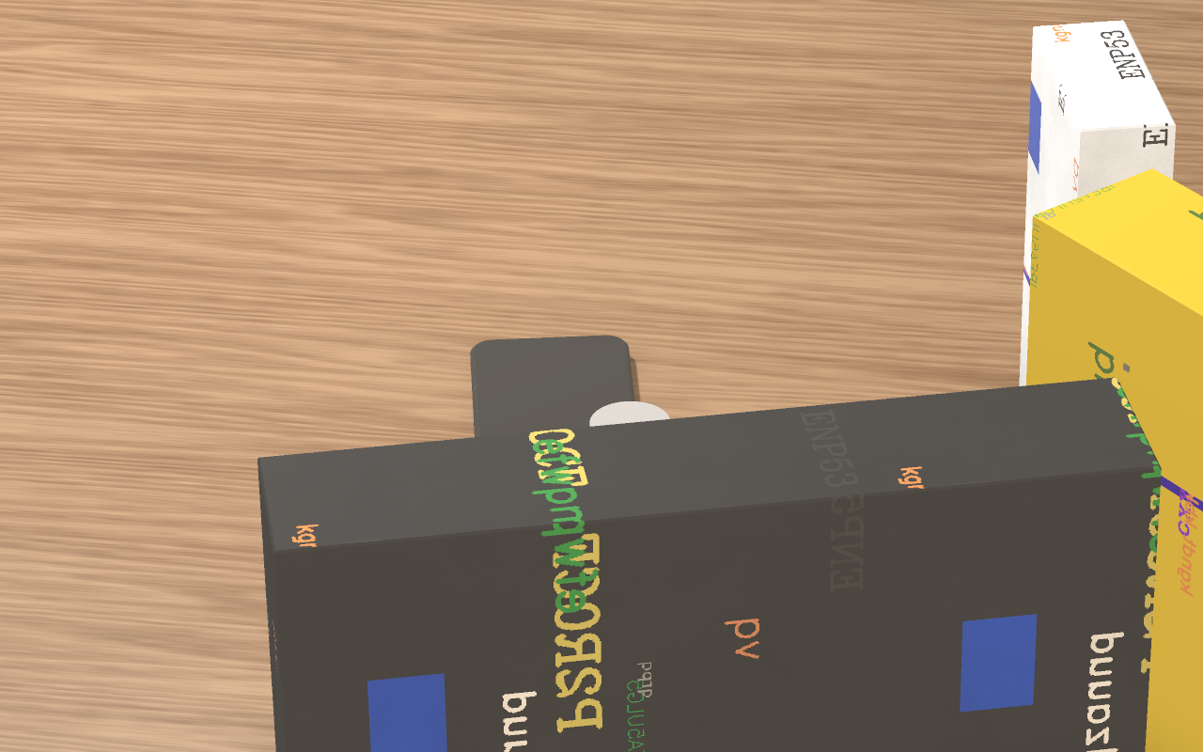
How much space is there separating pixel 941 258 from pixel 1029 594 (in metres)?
0.540

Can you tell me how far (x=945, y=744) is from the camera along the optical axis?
1.534m

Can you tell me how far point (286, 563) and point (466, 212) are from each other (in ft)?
2.081

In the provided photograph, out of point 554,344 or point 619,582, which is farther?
point 554,344

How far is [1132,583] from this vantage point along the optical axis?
1512 mm

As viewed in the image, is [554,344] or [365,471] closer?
[365,471]

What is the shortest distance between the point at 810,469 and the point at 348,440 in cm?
45.3

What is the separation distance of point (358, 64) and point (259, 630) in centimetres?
48.5

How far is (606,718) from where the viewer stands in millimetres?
1507

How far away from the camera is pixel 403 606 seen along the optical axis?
1472 mm

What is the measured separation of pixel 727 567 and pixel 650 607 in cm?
2.9

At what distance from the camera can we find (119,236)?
206.1 centimetres

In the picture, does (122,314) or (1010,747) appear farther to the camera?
(122,314)

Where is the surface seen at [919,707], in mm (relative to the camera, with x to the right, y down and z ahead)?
(107, 111, 1524)

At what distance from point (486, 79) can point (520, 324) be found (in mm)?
234

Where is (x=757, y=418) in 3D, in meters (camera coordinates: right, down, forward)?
(0.052, 0.014, 1.518)

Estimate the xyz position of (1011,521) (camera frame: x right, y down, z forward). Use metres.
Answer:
(0.135, 0.048, 1.491)

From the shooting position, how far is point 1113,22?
1.834 meters

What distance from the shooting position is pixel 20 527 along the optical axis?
1.855m

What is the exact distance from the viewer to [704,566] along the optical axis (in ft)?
4.861

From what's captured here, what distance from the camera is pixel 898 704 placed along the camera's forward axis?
1.523 meters
